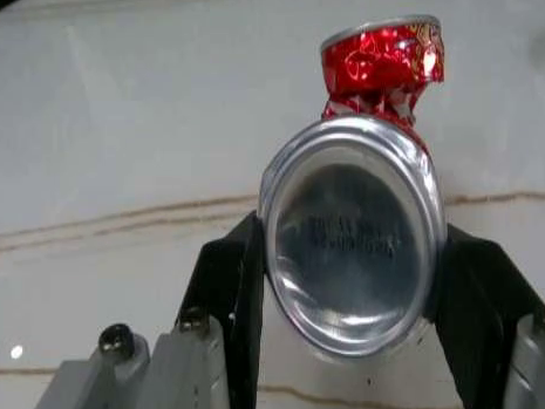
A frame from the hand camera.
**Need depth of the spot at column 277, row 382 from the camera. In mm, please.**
148 mm

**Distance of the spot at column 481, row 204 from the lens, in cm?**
18.2 cm

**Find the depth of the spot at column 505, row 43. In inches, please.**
10.7 in

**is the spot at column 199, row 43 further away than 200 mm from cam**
yes

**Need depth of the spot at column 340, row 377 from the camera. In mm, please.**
144 mm

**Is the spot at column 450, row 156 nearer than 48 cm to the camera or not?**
yes

